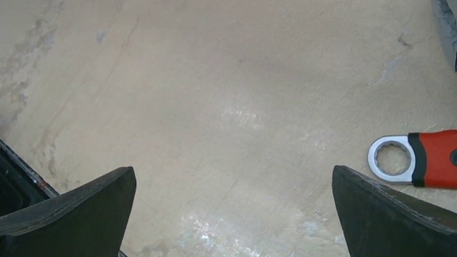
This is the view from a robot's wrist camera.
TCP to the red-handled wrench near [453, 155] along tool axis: 3.8 centimeters.
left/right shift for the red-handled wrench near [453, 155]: Right: 13.4 centimeters.
